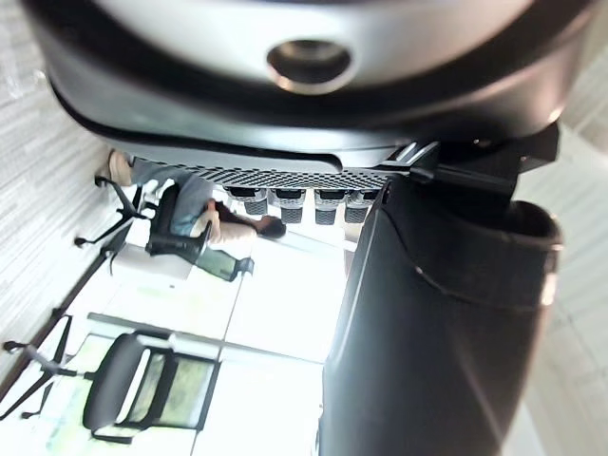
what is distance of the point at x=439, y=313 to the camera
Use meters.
0.054 m
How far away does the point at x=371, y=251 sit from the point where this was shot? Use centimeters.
6.7 cm
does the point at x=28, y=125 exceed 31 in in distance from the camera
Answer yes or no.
yes
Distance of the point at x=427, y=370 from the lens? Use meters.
0.054 m
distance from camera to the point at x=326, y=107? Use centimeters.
5.0 cm
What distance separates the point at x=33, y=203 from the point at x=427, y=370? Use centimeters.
167.0 cm
